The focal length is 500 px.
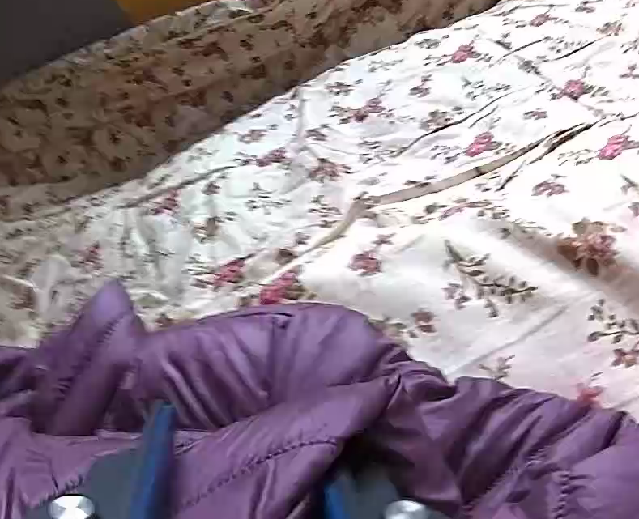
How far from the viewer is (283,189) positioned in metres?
0.375

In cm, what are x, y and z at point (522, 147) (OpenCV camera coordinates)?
(12.7, -6.9, 28.5)

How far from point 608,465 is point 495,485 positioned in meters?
0.040

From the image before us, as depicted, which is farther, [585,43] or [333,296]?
[585,43]

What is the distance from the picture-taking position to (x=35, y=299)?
1.484 ft

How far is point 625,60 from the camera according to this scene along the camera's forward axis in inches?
11.67

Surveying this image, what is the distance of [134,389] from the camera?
0.670ft

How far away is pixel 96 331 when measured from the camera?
0.239 metres

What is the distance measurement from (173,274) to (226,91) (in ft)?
1.385

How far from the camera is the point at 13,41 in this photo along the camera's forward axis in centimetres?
64.6

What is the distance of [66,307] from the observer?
1.362 ft

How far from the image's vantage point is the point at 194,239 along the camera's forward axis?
0.377 m

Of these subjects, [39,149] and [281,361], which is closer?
[281,361]

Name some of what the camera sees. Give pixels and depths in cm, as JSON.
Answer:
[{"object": "floral quilt", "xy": [517, 176], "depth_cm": 25.5}]

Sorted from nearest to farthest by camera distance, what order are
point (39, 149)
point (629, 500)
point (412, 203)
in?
point (629, 500), point (412, 203), point (39, 149)

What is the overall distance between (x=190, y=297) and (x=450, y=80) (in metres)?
0.270

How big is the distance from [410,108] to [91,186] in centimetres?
51.9

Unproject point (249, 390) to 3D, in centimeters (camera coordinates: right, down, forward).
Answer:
(-2.6, 5.0, 18.6)
